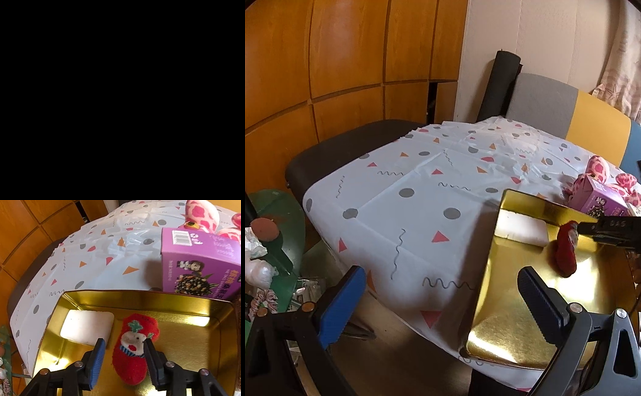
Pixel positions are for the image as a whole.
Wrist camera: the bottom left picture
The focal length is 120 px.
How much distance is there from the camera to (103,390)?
0.458 feet

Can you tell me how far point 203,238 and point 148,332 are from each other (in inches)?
5.31

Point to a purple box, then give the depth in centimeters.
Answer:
[202, 264], 10.0 centimeters

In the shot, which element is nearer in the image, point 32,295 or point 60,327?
point 60,327

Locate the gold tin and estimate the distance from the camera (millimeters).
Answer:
(194, 339), 142 millimeters

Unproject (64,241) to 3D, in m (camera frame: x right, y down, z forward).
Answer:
(-0.280, -0.291, 0.512)

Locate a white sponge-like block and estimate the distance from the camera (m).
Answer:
[87, 327], 0.185 m

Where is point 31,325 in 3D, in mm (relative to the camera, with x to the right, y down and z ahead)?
(-265, 73, 275)

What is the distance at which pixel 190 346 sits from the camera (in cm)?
13.9

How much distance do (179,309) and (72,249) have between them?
1.387 feet

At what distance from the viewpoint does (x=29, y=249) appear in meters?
0.60

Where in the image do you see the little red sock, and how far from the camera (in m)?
[133,348], 0.130 m

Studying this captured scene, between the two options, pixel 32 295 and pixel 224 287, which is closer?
pixel 224 287

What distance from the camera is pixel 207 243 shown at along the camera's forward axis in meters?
0.10

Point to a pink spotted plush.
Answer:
[209, 215]

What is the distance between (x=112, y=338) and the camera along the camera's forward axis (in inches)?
7.13

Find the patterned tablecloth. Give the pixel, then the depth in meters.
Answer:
(107, 251), 0.313 meters

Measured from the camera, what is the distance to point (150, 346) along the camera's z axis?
0.10 meters

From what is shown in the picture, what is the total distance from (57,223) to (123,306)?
3.130 ft

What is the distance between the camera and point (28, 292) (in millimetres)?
396

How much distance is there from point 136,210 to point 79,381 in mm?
599

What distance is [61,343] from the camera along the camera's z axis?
0.652 ft

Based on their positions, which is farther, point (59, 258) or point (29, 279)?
point (29, 279)
